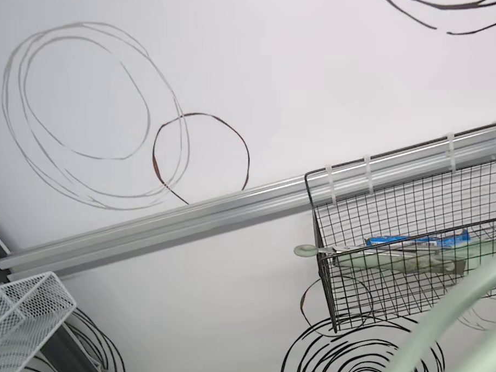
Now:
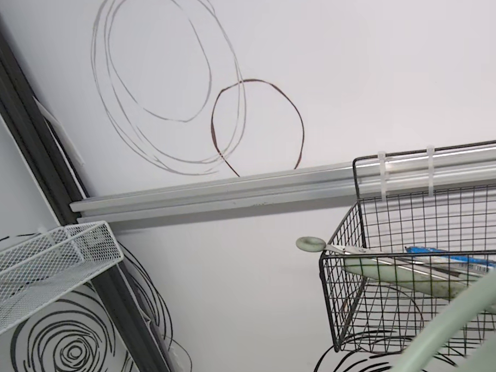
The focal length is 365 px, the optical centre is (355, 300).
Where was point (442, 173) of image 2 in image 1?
[377, 175]
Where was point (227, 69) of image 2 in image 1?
[166, 106]
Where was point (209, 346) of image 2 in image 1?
out of view
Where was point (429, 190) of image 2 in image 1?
[370, 190]
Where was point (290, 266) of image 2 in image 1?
[253, 277]
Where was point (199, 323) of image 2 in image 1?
[156, 354]
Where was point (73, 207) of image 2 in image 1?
[1, 264]
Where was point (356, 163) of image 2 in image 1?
[307, 176]
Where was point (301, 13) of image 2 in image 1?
[236, 54]
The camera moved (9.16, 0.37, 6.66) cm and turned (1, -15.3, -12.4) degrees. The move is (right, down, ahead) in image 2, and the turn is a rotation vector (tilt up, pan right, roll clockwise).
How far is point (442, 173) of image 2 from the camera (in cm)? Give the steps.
In image 1: (377, 175)
Lens distortion: small, but non-square pixels can throw off triangulation
Depth by eye ≈ 37.7 cm
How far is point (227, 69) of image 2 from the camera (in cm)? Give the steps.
In image 1: (166, 106)
Lens distortion: small, but non-square pixels can throw off triangulation
Depth by eye ≈ 41.2 cm
